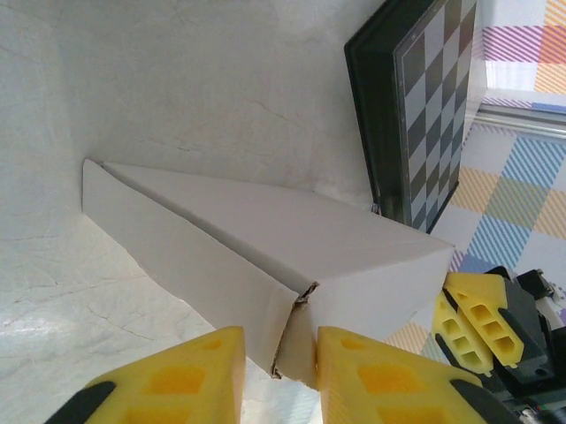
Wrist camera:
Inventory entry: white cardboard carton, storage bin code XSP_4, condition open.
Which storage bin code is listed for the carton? XSP_4
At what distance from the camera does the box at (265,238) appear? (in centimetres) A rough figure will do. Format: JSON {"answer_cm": 12}
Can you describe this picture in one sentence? Yellow gripper fingers are at an open white cardboard box on a pale marbled surface, with a dark-edged chequered board and a colourful checked cloth nearby.
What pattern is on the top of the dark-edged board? Grey and white checks
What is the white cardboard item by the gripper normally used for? It is normally used for holding or packaging things.
